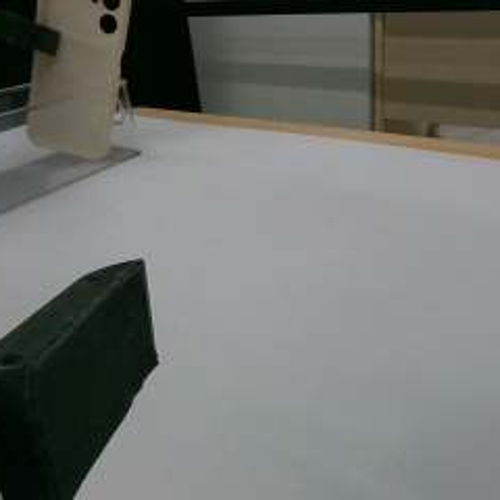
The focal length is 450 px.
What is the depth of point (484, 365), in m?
0.20
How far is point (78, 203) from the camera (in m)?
0.38
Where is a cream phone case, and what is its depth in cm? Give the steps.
Position in the image: (76, 78)
Edge pixels: (34, 72), (119, 80)
Apparent size = √((119 - 34)² + (80 - 72)²) = 85 px
True size ≈ 8.2 cm
Distance = focal length · true size / apparent size = 450 · 8.2 / 85 = 43.4 cm
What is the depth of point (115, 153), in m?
0.45
